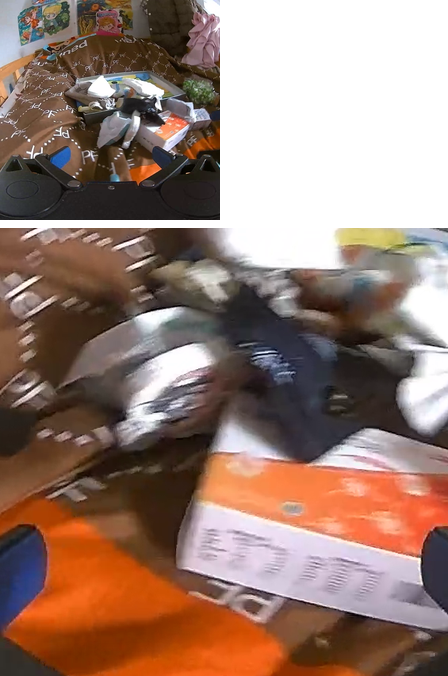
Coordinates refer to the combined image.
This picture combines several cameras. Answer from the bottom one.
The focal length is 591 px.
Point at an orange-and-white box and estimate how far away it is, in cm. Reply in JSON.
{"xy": [331, 529], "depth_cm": 22.3}
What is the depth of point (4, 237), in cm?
34.9
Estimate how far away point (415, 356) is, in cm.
28.7
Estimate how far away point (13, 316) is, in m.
0.328
